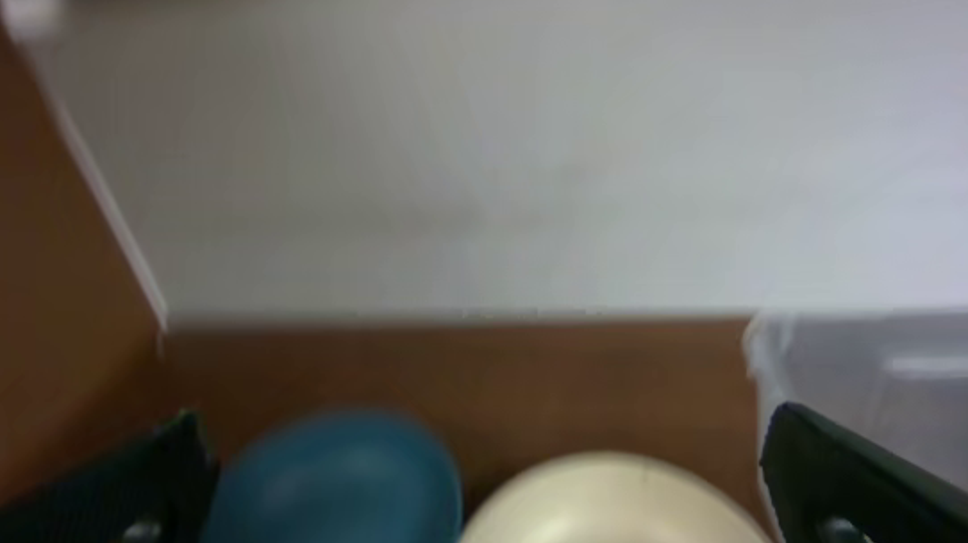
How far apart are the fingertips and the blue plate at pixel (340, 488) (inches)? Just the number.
17

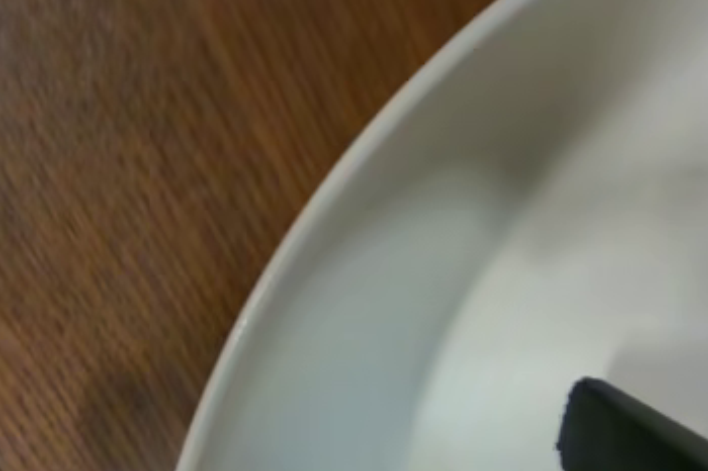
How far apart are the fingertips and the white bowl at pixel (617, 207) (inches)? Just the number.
3

